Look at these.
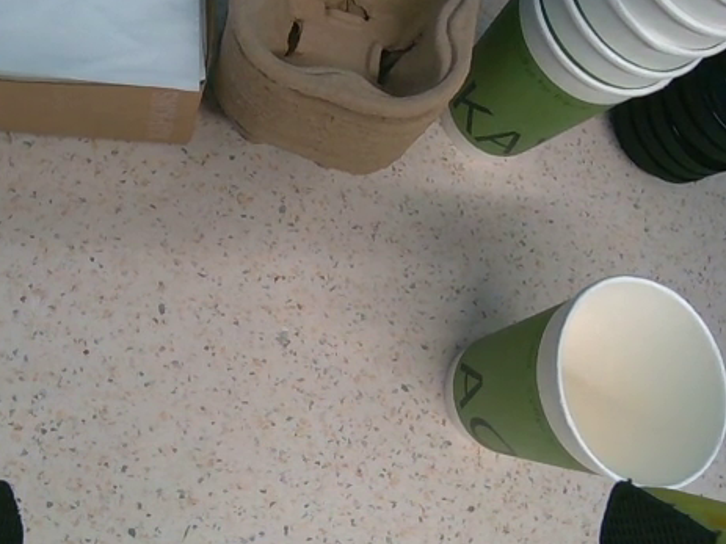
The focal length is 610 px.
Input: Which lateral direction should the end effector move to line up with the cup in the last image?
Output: right
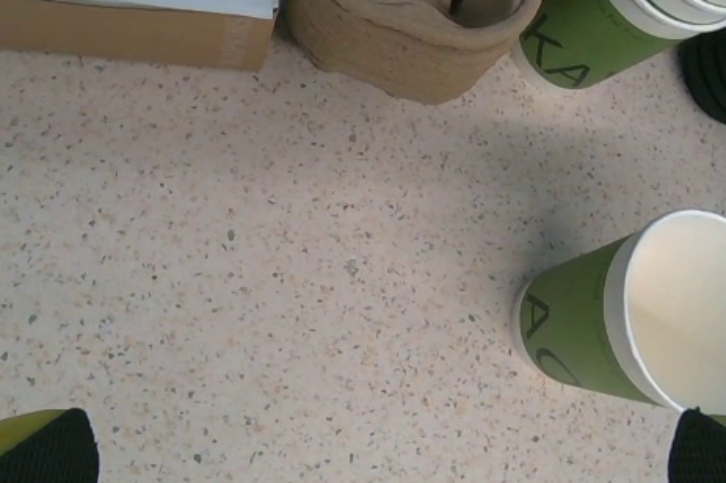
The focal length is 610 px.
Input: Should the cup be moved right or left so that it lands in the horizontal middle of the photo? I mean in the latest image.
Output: left
